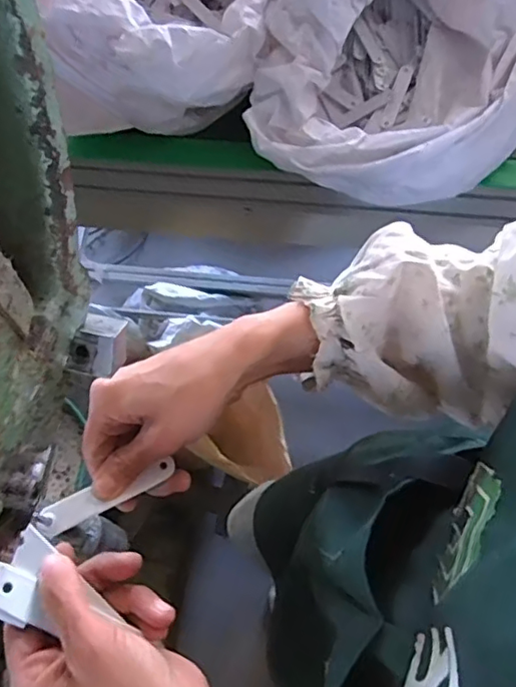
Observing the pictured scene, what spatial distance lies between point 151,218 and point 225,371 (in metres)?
0.613

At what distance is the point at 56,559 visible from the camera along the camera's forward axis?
299 mm

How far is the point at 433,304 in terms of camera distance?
13.97 inches

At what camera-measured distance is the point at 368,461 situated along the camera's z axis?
0.554 metres

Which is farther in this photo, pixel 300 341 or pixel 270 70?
pixel 270 70

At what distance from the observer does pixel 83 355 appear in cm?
24.0

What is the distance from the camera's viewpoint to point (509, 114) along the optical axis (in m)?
0.635

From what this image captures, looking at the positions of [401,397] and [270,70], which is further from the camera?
[270,70]

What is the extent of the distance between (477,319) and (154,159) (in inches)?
19.01

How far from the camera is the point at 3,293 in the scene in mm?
156

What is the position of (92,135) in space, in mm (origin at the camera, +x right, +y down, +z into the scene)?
(-202, -254, 687)

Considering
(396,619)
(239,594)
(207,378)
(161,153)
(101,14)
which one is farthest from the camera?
(239,594)

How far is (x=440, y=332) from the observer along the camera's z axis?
1.186ft

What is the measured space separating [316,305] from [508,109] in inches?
16.79

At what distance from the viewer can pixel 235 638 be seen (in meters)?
1.136

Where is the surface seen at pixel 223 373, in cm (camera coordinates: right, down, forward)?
(-2.0, 1.7, 33.1)

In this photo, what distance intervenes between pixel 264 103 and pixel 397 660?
21.10 inches

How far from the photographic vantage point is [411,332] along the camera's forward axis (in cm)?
36.4

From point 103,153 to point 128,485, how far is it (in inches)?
19.41

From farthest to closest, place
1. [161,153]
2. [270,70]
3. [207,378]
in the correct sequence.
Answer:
[161,153]
[270,70]
[207,378]

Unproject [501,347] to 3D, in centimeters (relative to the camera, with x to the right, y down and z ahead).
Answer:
(14.2, 0.2, 35.4)

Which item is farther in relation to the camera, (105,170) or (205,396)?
(105,170)

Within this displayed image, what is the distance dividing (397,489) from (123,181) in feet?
1.726
